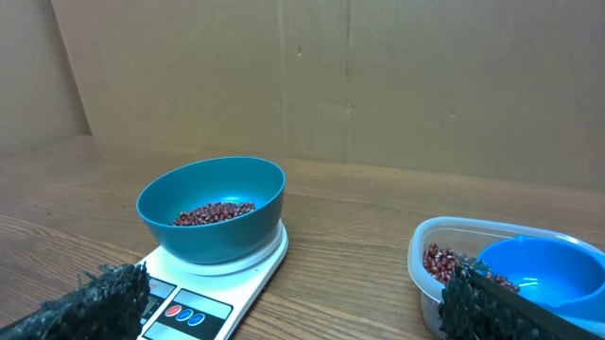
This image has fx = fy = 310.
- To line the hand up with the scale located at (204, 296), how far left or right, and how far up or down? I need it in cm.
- Left 9.8 centimetres; down 17.6 centimetres
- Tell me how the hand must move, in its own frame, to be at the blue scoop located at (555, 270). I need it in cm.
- Right 23.0 centimetres; down 12.7 centimetres; forward 14.2 centimetres
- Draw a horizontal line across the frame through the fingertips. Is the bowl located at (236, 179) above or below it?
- Above
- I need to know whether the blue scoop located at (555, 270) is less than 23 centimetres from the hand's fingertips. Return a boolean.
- False
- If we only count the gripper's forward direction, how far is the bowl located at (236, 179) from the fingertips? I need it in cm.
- About 31.6 centimetres
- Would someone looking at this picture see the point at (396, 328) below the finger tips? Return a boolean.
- True
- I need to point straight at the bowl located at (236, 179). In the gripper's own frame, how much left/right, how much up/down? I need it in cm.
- Left 9.1 centimetres; down 12.4 centimetres
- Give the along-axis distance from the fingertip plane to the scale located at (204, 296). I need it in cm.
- About 15.7 centimetres
